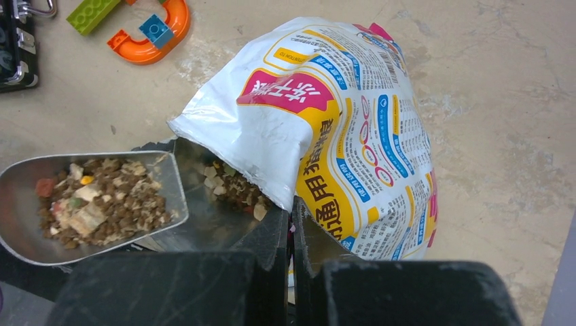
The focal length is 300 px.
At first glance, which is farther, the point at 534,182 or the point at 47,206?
the point at 534,182

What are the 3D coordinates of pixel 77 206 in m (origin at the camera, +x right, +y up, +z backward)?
(-0.167, -0.030, -0.226)

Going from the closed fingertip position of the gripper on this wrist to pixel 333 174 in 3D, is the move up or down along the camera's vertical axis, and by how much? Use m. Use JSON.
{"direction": "up", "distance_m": 0.022}

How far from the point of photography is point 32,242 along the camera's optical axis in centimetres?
22.6

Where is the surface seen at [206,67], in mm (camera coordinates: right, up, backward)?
(-129, 147, -435)

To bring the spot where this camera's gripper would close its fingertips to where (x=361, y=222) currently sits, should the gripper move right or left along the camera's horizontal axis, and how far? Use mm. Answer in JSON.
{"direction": "right", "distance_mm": 43}

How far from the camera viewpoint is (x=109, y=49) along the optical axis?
438 millimetres

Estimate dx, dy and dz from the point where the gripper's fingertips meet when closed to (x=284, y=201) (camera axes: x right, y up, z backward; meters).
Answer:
(-0.002, 0.012, 0.023)

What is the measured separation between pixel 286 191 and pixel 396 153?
11.9 centimetres

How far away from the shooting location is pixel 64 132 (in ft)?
1.409

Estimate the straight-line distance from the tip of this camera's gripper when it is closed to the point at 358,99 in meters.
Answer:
0.090

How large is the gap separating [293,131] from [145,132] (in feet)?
1.201

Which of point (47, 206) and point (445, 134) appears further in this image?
point (445, 134)

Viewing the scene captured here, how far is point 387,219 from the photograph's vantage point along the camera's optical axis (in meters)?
0.190

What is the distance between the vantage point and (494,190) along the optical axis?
0.420 metres

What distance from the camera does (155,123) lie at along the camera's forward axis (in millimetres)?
430

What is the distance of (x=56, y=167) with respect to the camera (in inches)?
8.88

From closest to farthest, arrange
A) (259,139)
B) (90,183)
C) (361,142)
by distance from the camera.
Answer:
1. (259,139)
2. (361,142)
3. (90,183)

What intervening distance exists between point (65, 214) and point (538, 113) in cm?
58.5

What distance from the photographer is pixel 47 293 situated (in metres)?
0.406

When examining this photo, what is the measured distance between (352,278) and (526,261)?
1.688 feet

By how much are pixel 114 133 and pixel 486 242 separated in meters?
0.559

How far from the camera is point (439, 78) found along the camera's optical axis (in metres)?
0.432

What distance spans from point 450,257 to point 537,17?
38.1 cm

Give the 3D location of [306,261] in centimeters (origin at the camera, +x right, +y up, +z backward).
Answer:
(0.3, -2.3, -7.2)

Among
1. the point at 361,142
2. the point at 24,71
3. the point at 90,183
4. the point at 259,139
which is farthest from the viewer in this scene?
the point at 24,71
